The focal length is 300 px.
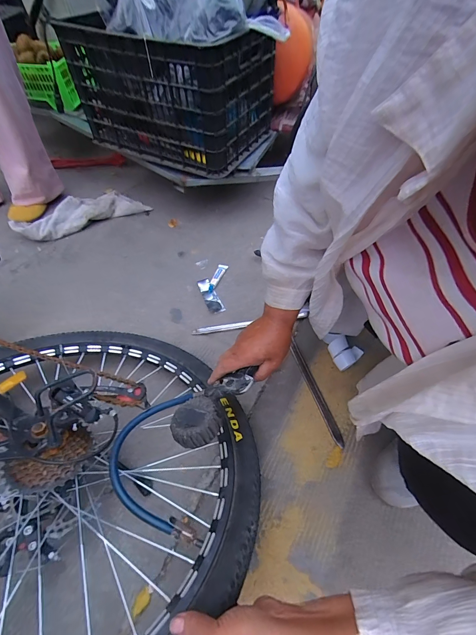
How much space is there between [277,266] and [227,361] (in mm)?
159

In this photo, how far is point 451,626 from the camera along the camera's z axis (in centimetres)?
21.1

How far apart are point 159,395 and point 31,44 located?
4.292 ft

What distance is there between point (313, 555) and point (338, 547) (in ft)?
0.13

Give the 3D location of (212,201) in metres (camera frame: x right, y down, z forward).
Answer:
(-0.092, -0.407, 1.074)

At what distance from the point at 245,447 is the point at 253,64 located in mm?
880

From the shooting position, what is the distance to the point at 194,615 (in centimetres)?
28.6

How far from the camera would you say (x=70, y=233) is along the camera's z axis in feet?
3.13

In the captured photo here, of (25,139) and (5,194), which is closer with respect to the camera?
(25,139)

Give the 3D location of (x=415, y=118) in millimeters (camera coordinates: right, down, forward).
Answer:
(103, -116, 181)

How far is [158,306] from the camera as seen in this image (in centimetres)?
75.3

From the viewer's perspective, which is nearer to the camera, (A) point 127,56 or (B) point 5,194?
(A) point 127,56

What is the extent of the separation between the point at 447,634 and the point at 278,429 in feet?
1.18

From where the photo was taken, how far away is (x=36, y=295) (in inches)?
31.03

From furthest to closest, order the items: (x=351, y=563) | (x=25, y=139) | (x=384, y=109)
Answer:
1. (x=25, y=139)
2. (x=351, y=563)
3. (x=384, y=109)

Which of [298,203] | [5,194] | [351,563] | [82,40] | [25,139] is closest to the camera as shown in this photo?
[298,203]

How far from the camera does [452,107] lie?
0.17 m

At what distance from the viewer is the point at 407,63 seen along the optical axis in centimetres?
17.6

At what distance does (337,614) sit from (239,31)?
97.5 centimetres

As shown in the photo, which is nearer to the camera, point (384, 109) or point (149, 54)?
point (384, 109)

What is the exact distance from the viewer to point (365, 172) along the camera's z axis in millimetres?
227

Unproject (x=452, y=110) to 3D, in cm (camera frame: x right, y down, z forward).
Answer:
(11.4, -11.0, 16.5)

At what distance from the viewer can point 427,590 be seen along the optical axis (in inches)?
9.35
